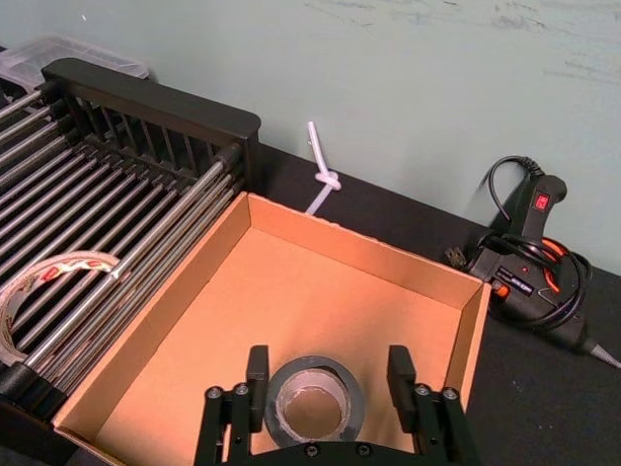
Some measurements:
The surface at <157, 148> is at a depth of 36.7 cm.
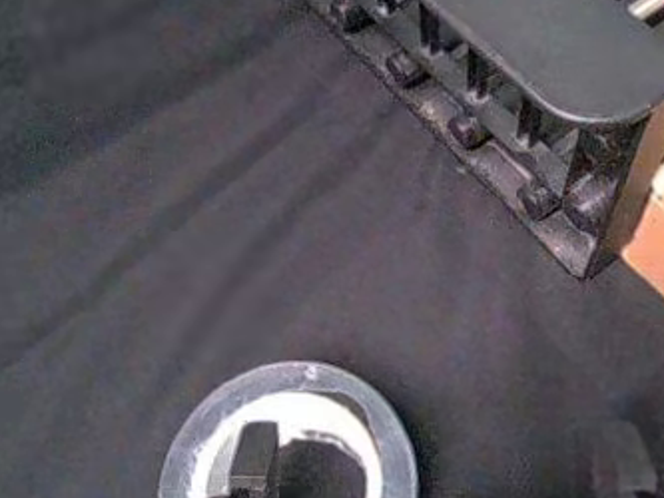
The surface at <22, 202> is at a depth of 26.1 cm.
